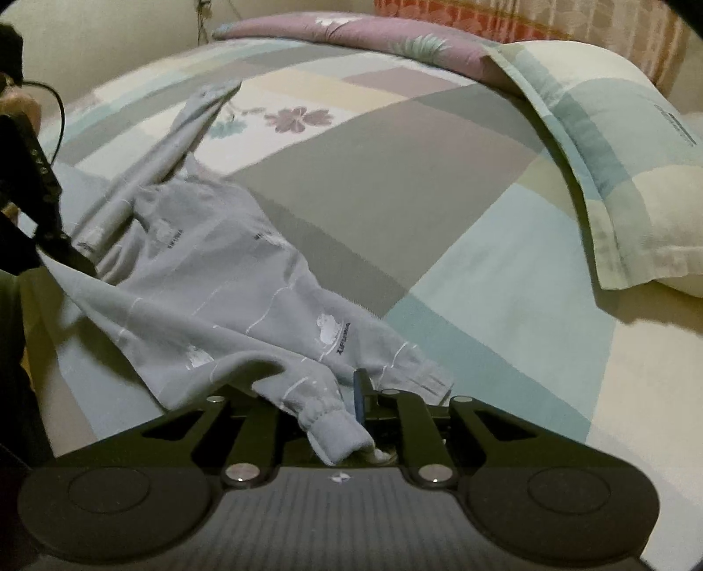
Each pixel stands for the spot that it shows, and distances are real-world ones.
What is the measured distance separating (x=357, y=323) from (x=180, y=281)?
120 mm

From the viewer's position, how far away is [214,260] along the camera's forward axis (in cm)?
20.4

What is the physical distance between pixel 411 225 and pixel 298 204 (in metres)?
0.108

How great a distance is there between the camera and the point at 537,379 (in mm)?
198

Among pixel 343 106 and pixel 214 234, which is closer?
pixel 214 234

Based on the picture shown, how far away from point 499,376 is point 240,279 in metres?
0.182

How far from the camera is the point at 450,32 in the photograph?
666 mm

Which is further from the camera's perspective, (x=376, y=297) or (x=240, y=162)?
(x=240, y=162)

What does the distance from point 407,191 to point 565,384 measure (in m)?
0.233

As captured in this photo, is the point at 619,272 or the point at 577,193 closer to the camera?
the point at 619,272

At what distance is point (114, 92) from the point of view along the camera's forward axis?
68.0 cm

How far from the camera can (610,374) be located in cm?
19.7

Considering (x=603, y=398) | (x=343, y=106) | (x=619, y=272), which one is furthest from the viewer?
(x=343, y=106)

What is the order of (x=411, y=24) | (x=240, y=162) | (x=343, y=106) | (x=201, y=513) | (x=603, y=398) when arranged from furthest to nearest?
1. (x=411, y=24)
2. (x=343, y=106)
3. (x=240, y=162)
4. (x=603, y=398)
5. (x=201, y=513)

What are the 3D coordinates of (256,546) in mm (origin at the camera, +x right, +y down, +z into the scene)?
(-14, 38, 39)

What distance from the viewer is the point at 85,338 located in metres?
0.207

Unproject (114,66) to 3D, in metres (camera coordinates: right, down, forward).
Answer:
(-1.274, -1.304, 1.101)

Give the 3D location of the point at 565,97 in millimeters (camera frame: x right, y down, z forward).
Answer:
(348, -321, 350)

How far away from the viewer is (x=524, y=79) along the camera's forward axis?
0.461m

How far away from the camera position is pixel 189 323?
0.167 metres

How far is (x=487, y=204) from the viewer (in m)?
0.312

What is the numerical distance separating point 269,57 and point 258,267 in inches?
33.48

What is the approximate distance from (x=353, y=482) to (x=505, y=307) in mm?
221
